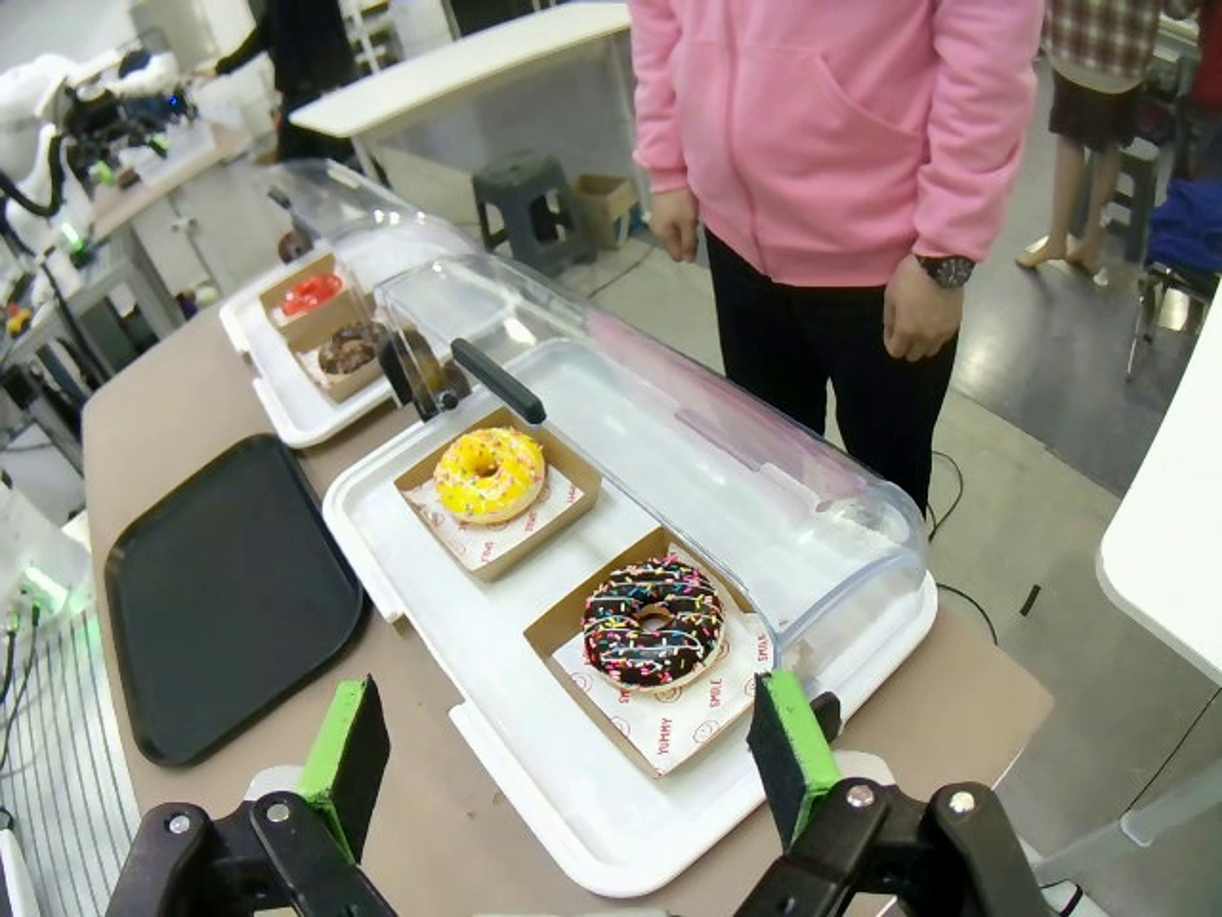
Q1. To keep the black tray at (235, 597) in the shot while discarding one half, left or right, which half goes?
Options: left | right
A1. right

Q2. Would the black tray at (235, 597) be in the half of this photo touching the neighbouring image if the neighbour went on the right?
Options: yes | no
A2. no

